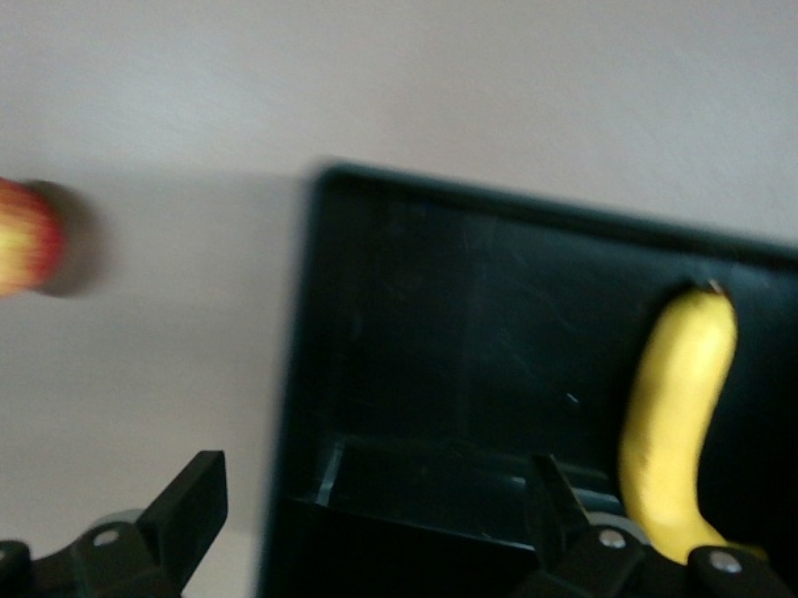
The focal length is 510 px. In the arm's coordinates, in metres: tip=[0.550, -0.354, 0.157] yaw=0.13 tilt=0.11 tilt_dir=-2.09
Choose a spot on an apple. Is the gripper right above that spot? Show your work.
Apple: at (23, 229)
Going straight down, the gripper lands at: (408, 343)
Offset right in the picture ≈ -0.209 m
Offset up in the picture ≈ 0.077 m
Picture right, in the arm's axes = (cos(yaw), sin(yaw)) = (cos(0.13), sin(0.13)) = (0.992, 0.130)
Picture up, in the arm's axes = (-sin(yaw), cos(yaw)) = (-0.130, 0.992)
Move = offset right * picture right + offset up * picture up = -0.209 * (0.992, 0.130) + 0.077 * (-0.130, 0.992) = (-0.217, 0.049) m
Goal = tip + move = (0.550, -0.354) + (-0.217, 0.049) = (0.333, -0.305) m
Length of the move = sqrt((-0.217)^2 + 0.049^2) = 0.222 m
Lined up (within 0.02 m)? 0.222 >= 0.02, so no
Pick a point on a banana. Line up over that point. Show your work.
Banana: at (688, 354)
Going straight down, the gripper lands at: (408, 343)
Offset right in the picture ≈ 0.154 m
Offset up in the picture ≈ 0.005 m, after correcting for the viewing angle (in raw pixels, the point is below the landing spot)
Picture right, in the arm's axes = (cos(yaw), sin(yaw)) = (cos(0.13), sin(0.13)) = (0.992, 0.130)
Picture up, in the arm's axes = (-sin(yaw), cos(yaw)) = (-0.130, 0.992)
Move = offset right * picture right + offset up * picture up = 0.154 * (0.992, 0.130) + 0.005 * (-0.130, 0.992) = (0.152, 0.025) m
Goal = tip + move = (0.550, -0.354) + (0.152, 0.025) = (0.702, -0.329) m
Length of the move = sqrt(0.152^2 + 0.025^2) = 0.154 m
Lined up before the move (within 0.02 m)? 0.154 >= 0.02, so no
